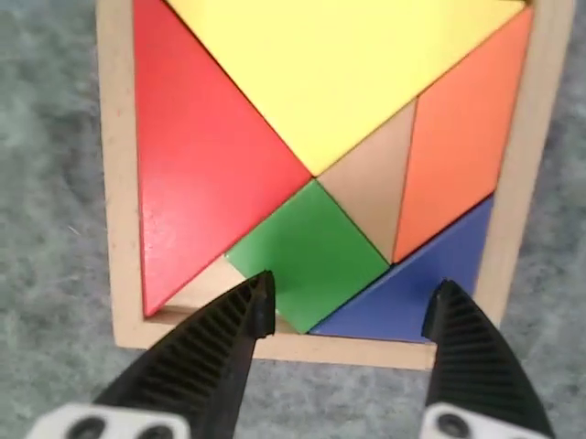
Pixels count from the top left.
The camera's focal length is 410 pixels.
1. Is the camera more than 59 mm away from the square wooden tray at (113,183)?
yes
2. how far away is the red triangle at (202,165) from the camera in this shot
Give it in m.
about 0.117 m
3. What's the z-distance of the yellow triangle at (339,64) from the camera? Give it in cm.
about 10.9 cm
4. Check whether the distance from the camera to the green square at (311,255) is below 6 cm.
no
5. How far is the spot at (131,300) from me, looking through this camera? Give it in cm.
about 13.0 cm
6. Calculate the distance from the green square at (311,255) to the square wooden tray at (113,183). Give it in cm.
about 6.1 cm
